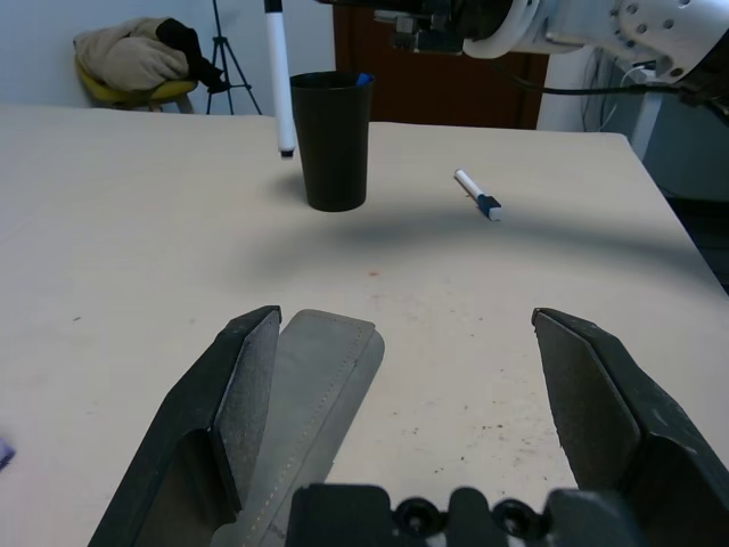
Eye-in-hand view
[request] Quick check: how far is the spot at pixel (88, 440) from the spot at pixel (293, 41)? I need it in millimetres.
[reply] 2165
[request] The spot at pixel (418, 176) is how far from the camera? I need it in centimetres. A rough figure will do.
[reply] 49
